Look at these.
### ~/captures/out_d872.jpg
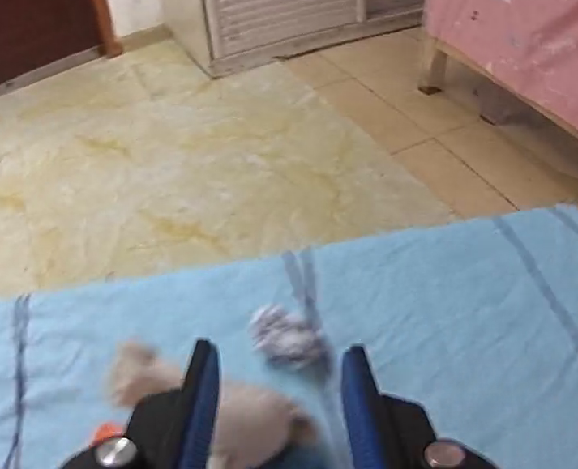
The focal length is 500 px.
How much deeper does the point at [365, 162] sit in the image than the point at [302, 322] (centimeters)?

132.0

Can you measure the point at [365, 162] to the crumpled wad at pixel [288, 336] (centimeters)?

138.2

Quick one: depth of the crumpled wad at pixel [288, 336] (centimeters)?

28.5

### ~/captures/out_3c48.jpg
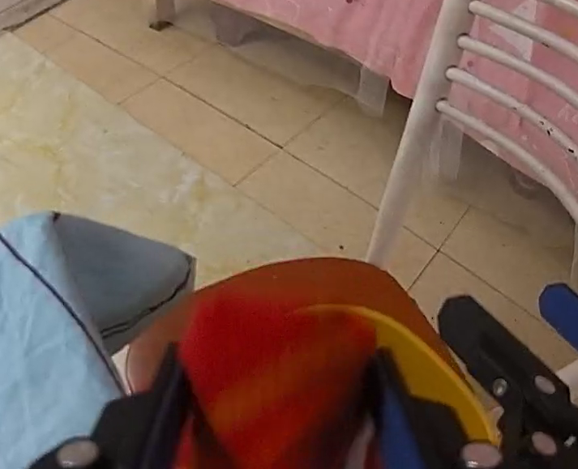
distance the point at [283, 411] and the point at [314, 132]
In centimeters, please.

132.3

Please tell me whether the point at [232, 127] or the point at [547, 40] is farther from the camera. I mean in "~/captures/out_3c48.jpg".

point at [232, 127]

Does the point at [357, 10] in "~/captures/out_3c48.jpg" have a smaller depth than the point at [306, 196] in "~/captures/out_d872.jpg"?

yes

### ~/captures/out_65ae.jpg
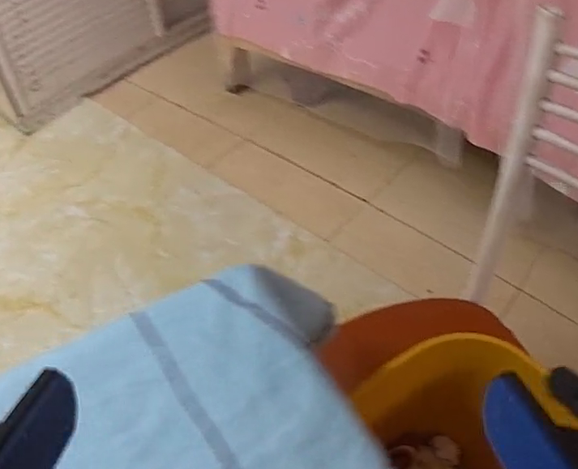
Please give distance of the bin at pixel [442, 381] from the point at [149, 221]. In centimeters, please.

114.9

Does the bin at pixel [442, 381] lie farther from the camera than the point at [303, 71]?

no

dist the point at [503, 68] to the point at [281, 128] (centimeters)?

82.3

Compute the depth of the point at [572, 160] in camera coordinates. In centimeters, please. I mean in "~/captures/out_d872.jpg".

148.3

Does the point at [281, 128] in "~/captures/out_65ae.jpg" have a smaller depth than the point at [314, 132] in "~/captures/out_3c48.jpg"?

no

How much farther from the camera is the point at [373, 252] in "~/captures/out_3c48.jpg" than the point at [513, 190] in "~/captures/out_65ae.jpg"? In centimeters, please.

8.5

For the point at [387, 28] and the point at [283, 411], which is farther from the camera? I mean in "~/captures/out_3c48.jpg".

point at [387, 28]

